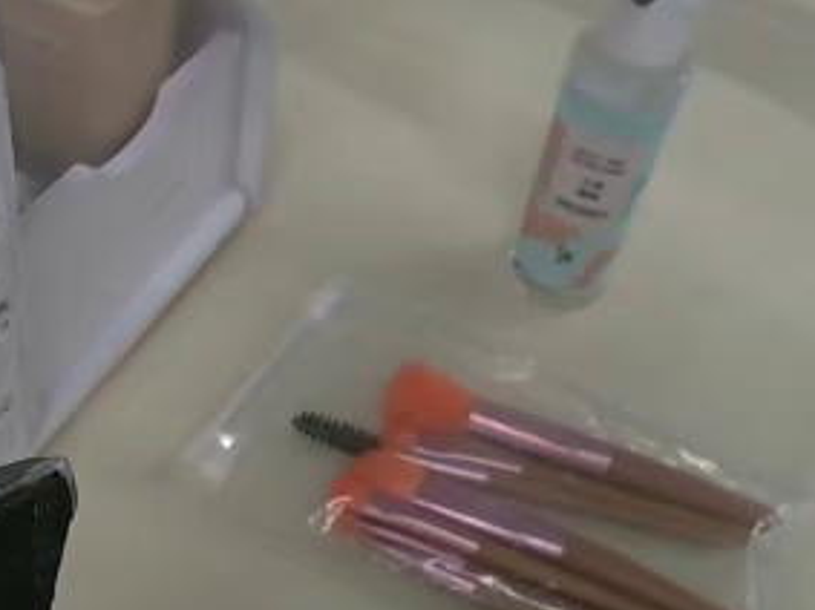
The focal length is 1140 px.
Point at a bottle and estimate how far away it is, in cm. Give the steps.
Position in the image: (632, 58)
Edge pixels: (557, 113), (661, 147)
Apparent size = sqrt((661 - 557)**2 + (147 - 113)**2) = 109 px
True size ~ 3.0 cm
Depth = focal length * true size / apparent size = 1140 * 3.0 / 109 = 31.4 cm
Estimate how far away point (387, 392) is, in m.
0.317
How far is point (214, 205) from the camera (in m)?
0.323
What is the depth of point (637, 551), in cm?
29.3
